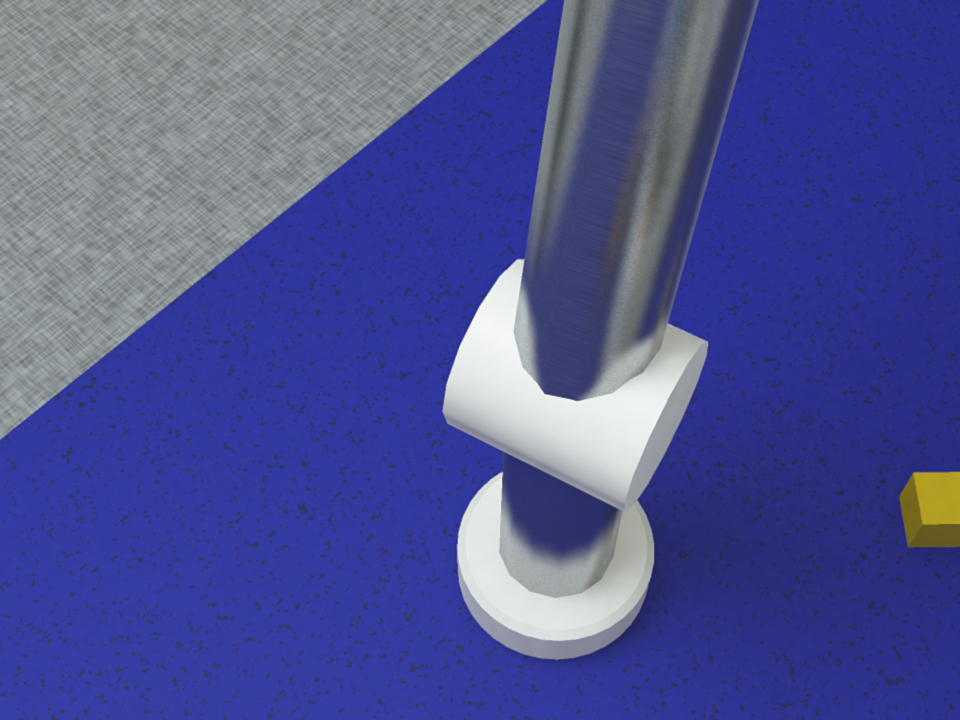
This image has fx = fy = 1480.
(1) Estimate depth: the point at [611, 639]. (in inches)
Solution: 29.2 in
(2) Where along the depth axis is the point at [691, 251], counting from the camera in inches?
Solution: 34.3 in
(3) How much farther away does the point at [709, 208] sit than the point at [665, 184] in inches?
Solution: 16.3 in
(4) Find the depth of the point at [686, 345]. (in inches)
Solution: 22.5 in
